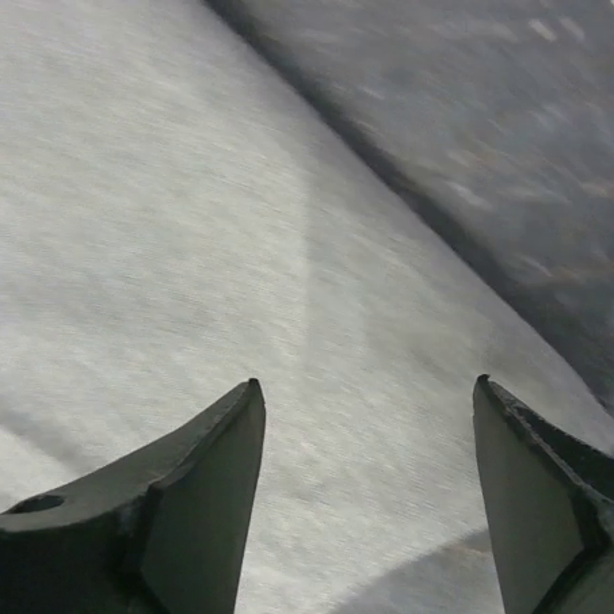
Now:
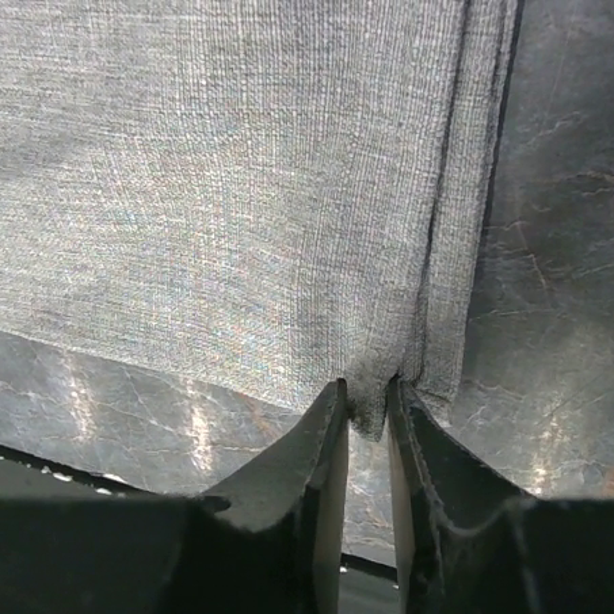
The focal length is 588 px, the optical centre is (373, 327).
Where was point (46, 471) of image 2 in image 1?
out of view
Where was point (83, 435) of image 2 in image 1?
out of view
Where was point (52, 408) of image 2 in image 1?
out of view
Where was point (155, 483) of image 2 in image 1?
out of view
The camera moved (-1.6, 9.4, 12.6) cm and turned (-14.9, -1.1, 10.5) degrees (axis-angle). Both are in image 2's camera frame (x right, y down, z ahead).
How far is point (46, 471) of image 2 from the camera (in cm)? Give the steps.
Same point in image 1: out of view, so can't triangulate
Depth by eye: about 25.0 cm
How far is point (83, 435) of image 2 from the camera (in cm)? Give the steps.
Same point in image 1: out of view, so can't triangulate
Depth by eye: about 22.7 cm
